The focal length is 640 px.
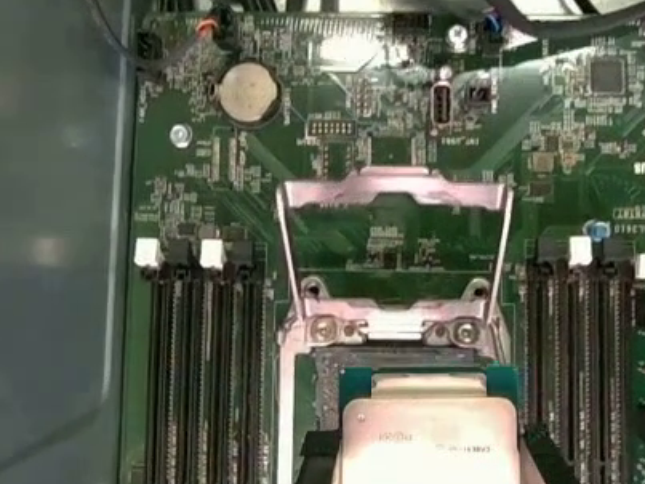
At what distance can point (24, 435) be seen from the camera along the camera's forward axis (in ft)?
0.568

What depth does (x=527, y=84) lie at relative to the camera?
0.209m

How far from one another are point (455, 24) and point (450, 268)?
0.275 feet

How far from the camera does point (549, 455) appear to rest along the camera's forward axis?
134 mm

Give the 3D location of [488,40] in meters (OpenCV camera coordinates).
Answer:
(0.054, -0.066, 0.199)

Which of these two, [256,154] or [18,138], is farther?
[256,154]

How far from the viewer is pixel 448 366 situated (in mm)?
161

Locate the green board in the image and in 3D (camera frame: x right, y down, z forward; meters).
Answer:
(621, 124), at (0.102, -0.040, 0.205)

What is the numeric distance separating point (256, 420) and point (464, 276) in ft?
0.272

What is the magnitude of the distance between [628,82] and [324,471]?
0.532 ft

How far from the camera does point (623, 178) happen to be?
8.05 inches

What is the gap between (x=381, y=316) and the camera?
0.206m

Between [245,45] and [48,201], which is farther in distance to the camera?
[245,45]

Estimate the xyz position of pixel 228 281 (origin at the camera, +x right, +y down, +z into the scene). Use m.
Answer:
(-0.030, 0.012, 0.214)

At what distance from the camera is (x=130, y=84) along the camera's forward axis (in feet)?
0.729

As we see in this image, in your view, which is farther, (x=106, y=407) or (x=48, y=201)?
(x=106, y=407)

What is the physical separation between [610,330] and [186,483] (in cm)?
14.6

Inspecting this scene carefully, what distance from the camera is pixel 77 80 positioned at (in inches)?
7.53

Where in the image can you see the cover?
(394,185)
